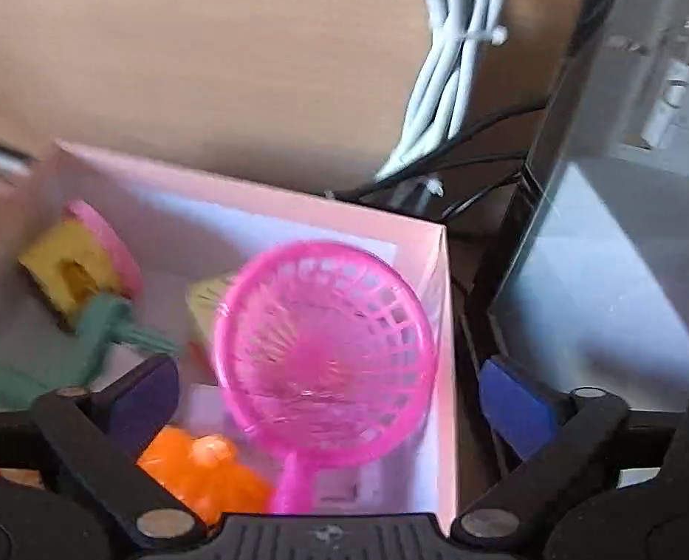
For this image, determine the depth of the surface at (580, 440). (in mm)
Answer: 77
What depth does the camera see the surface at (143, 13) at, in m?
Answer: 0.232
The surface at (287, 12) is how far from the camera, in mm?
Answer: 237
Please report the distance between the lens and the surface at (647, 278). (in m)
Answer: 0.147
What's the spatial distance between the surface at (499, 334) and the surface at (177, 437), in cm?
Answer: 14.4
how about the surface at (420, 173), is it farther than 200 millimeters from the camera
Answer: Yes.
